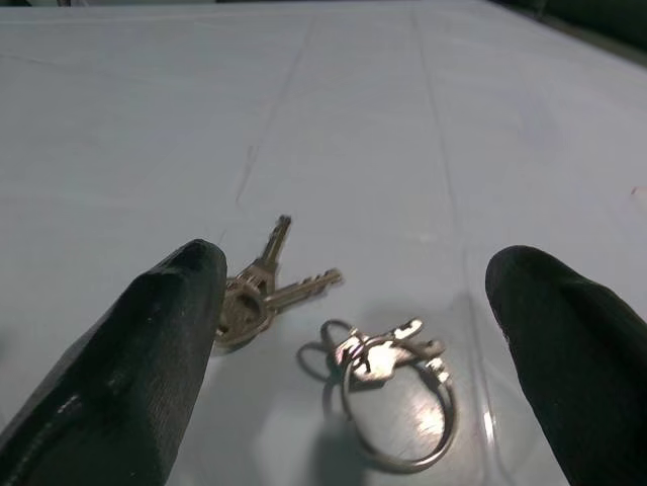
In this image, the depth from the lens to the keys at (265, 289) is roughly 151 mm.
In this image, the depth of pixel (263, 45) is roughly 330 mm.
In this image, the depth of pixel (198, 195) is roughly 184 mm.
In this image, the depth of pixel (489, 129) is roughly 308 mm.
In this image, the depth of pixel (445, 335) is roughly 156 mm.
